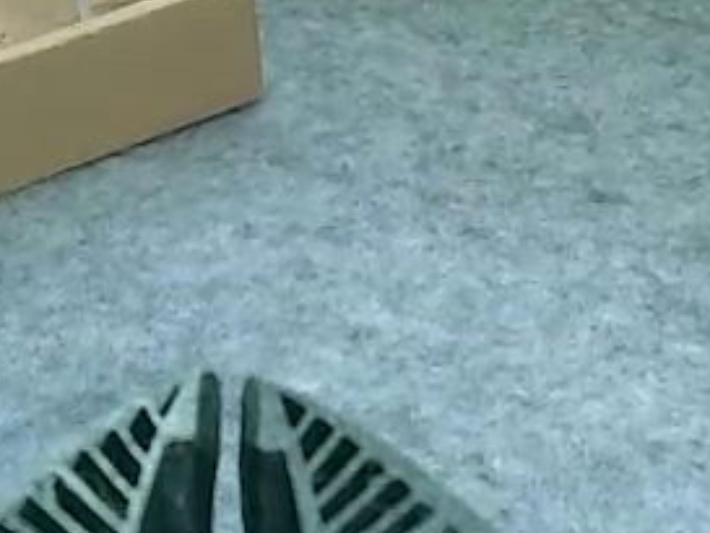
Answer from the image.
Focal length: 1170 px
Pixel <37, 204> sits 291 mm from the camera.
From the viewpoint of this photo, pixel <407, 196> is 287 mm away.
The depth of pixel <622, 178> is 288 mm.
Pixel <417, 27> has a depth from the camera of 335 mm.
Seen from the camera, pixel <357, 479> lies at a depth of 107 mm.
